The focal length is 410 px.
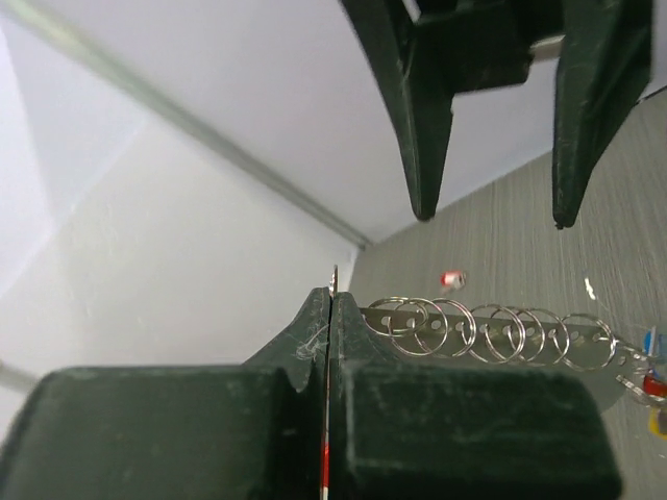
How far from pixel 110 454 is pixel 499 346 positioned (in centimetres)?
15.2

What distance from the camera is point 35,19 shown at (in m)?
0.76

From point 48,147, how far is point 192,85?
0.29 metres

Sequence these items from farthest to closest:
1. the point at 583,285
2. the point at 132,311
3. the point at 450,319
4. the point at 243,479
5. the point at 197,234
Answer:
the point at 197,234 > the point at 132,311 > the point at 583,285 > the point at 450,319 > the point at 243,479

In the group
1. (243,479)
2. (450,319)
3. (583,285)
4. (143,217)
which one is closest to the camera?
(243,479)

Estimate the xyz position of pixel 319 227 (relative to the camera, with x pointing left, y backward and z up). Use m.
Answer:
(0.036, -1.030, 0.061)

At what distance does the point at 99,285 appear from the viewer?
706mm

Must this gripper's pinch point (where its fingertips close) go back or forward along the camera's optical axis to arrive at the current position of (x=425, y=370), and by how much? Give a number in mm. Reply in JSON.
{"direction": "back", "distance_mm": 114}

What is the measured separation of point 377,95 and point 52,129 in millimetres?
597

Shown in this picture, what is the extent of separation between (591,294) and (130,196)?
0.78m

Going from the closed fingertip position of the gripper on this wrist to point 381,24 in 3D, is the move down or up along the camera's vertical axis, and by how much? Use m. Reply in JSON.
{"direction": "up", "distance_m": 0.108}

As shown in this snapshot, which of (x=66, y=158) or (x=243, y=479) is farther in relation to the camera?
(x=66, y=158)

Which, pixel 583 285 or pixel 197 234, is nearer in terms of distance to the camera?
pixel 583 285

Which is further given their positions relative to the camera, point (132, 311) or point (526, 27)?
point (132, 311)

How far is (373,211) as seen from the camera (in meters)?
0.98

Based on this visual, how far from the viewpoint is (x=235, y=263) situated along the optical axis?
2.842ft

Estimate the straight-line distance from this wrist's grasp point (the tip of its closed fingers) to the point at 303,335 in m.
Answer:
0.05

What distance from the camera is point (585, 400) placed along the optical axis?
0.03 meters

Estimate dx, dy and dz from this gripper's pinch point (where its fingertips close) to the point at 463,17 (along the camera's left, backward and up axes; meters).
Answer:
(-0.057, -0.023, 0.117)

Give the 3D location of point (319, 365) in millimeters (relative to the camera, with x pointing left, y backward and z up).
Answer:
(3, -81, -22)

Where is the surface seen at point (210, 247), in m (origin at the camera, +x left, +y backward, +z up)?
(0.256, -0.845, 0.009)

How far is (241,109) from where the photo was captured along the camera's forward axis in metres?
0.83

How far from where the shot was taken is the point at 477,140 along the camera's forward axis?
0.73 metres

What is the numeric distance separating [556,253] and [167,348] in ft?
2.14

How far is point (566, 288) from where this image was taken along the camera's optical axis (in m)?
0.51

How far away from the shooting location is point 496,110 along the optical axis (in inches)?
26.72

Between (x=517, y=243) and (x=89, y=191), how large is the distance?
0.74 metres
